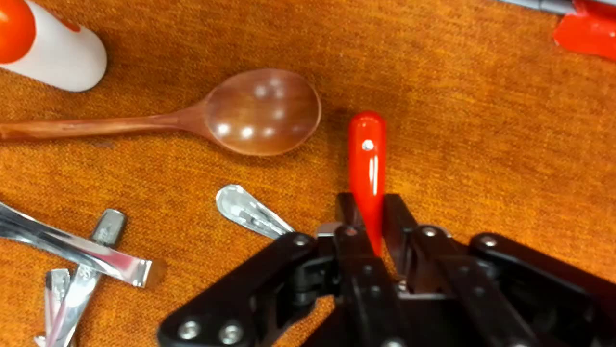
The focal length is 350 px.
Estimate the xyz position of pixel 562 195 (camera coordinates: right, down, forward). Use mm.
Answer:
(129, 10, 179)

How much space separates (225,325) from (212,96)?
0.11 meters

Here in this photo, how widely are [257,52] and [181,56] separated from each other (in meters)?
0.04

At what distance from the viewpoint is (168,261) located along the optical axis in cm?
18.2

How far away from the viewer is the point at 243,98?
0.530 ft

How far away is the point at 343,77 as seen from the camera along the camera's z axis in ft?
0.58

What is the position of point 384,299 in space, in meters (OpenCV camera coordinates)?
(0.019, 0.030, 0.086)

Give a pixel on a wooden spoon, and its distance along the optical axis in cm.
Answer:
(263,112), 16.1 cm

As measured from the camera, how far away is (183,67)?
0.18 m

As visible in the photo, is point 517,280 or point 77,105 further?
point 77,105

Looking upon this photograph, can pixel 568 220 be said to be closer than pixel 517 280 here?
No

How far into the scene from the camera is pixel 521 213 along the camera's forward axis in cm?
17.9

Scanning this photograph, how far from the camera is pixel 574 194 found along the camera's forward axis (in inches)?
7.04

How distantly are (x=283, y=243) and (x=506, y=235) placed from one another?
0.412 feet

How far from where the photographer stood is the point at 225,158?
179mm

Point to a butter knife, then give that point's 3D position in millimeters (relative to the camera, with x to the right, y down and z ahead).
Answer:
[366,153], at (27, -10, 161)

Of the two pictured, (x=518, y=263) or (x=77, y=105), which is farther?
(x=77, y=105)

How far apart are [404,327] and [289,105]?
0.363 feet

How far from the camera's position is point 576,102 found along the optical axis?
0.17 meters
